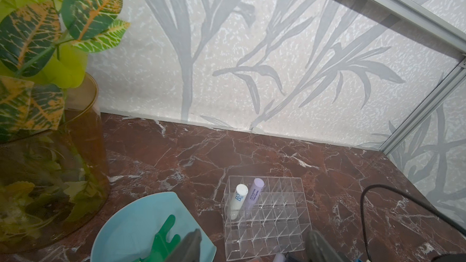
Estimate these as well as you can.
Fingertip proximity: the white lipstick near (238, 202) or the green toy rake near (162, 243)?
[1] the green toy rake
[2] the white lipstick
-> 2
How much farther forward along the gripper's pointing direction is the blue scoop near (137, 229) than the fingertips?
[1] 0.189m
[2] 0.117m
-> 2
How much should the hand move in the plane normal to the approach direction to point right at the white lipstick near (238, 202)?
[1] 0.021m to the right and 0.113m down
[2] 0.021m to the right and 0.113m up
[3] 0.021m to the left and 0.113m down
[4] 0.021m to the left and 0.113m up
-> 3
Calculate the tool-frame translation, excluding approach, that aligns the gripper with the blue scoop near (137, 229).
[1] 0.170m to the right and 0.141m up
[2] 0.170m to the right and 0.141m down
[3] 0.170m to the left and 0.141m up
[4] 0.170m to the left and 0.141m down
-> 4
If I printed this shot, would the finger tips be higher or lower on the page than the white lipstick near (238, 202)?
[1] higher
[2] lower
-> 2
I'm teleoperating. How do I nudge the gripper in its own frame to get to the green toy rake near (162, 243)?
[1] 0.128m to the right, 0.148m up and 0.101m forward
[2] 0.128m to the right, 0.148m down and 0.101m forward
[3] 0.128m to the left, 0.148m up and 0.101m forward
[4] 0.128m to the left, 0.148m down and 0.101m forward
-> 4
